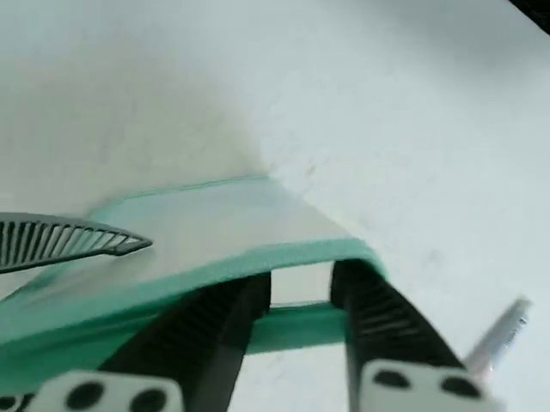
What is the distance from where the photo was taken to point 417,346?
8.7 centimetres

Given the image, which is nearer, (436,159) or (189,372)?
(189,372)

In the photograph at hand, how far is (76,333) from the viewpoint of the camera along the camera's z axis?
0.406 feet

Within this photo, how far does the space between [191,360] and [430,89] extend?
27.5 cm

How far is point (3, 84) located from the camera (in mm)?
250

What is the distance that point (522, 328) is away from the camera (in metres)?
0.312

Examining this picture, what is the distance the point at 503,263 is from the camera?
310mm

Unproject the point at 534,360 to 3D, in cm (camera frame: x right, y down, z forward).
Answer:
(20.2, 12.6, 31.5)

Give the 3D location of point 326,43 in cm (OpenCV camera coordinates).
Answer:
(3.0, -11.9, 28.2)

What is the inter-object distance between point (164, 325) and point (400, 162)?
24.1 cm

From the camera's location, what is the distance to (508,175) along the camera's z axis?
30.9 centimetres

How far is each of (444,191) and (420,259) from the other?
0.182 feet

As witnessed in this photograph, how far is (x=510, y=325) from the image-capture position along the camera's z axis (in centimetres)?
31.1

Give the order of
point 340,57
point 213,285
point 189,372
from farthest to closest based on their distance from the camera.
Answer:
point 340,57, point 213,285, point 189,372

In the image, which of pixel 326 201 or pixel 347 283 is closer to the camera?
pixel 347 283

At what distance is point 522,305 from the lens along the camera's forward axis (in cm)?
31.3

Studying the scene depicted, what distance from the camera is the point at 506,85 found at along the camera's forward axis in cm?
30.3

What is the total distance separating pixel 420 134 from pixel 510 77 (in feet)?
0.283

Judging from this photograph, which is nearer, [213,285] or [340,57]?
[213,285]

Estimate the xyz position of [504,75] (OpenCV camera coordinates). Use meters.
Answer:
(0.170, -0.102, 0.302)

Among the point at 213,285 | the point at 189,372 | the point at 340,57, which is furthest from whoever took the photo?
the point at 340,57

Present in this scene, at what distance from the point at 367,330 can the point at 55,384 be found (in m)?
0.067

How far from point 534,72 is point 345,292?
29.1 centimetres
